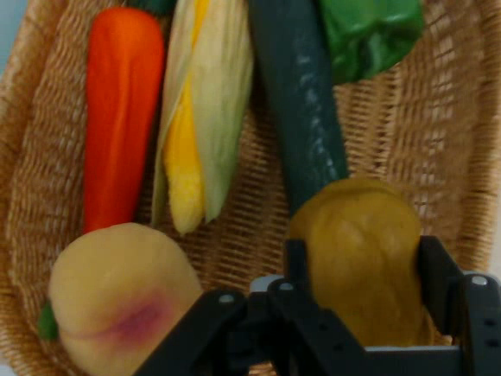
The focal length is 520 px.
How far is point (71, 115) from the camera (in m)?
0.322
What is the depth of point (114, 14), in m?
0.307
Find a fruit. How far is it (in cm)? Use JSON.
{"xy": [358, 234], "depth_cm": 18.3}
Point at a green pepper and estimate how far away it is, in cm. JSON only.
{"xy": [371, 29], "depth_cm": 30.8}
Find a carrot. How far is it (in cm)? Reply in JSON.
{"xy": [122, 113], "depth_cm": 30.6}
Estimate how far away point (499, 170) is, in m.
0.277
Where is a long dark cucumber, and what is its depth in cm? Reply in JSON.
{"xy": [298, 96], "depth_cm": 29.9}
